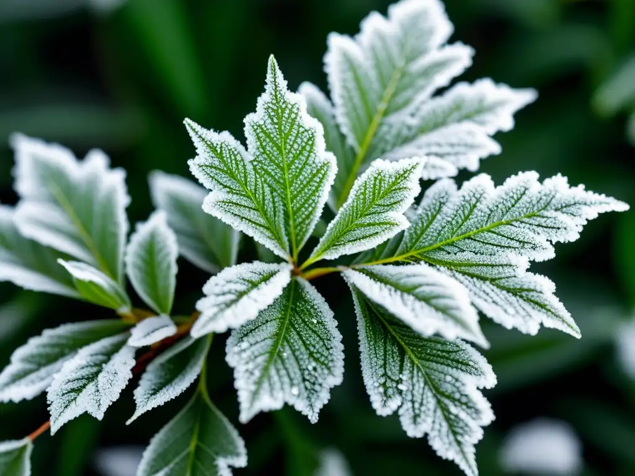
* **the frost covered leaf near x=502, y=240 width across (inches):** 1.5
